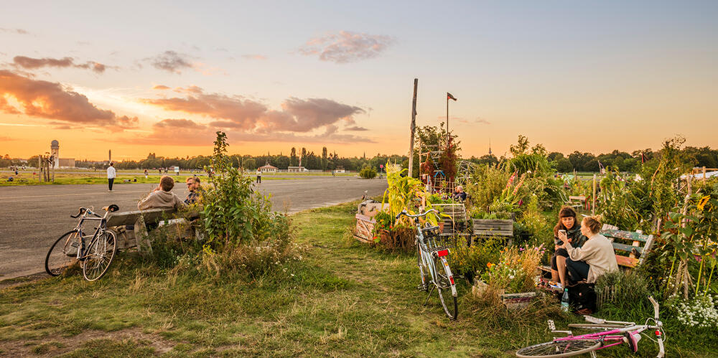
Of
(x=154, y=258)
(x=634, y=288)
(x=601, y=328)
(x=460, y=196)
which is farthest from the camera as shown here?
(x=460, y=196)

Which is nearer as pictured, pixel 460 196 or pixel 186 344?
pixel 186 344

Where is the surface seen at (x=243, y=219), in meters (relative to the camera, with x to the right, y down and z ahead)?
(-1.99, 0.71, 6.53)

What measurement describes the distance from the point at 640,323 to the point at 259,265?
5.26 m

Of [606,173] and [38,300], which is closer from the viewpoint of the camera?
[38,300]

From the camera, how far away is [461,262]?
617 cm

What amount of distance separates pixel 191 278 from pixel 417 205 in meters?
5.00

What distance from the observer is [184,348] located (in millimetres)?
3807

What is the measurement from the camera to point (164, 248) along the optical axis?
6.67 metres

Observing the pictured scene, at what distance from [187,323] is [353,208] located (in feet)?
41.6

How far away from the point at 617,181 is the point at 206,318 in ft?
27.7

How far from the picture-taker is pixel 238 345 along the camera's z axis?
3.89m

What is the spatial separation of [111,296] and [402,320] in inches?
159

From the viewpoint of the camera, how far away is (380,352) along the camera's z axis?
3.82 m

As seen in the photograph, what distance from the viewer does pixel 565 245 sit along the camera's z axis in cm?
522

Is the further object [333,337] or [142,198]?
[142,198]

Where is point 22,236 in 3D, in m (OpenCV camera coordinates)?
(-8.37, 1.43, 9.42)

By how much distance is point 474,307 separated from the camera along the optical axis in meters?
4.88

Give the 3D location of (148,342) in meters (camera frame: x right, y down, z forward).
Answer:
(-2.19, 1.70, 3.94)

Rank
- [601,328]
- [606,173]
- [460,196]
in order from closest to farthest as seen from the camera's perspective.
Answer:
1. [601,328]
2. [606,173]
3. [460,196]

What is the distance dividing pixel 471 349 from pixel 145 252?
5632 mm

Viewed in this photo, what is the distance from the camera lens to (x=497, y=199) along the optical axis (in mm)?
10664

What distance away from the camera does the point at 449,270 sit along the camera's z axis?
4922 millimetres
